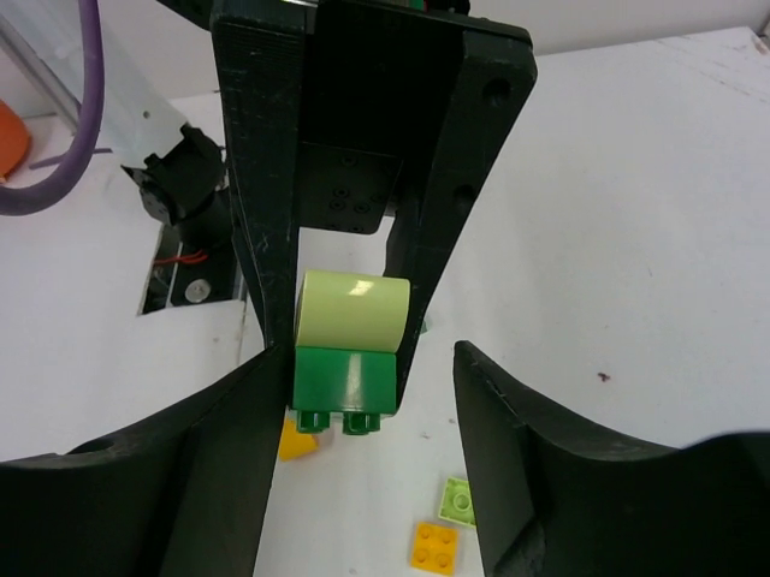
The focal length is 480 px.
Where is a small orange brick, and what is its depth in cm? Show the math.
Position in the image: (434, 552)
Edge pixels: (414, 545), (455, 552)
Apparent size = √((455 - 414)² + (552 - 545)²) = 42 px
Actual size ≈ 3.0 cm
Distance = focal length · actual size / apparent size = 480 · 3.0 / 42 = 34.3 cm
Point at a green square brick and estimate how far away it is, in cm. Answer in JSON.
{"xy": [455, 510], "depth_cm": 36.4}
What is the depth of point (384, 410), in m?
0.149
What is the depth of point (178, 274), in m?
0.555
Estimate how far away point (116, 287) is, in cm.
56.3
